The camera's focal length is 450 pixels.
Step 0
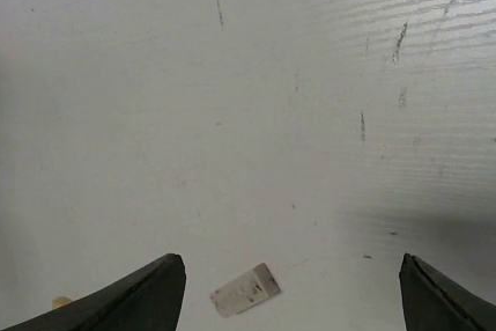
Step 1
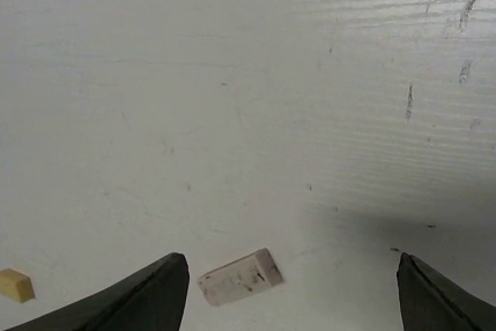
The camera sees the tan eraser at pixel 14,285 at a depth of 39cm.
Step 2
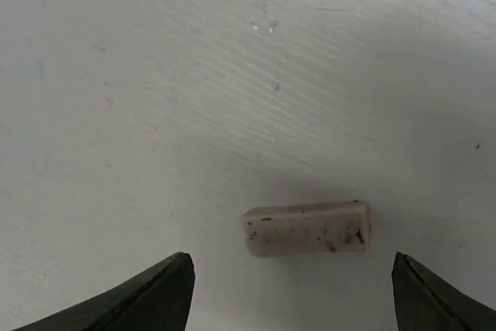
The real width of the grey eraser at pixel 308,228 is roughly 2cm.
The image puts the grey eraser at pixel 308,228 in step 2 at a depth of 19cm.
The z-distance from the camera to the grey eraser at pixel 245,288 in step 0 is 29cm.
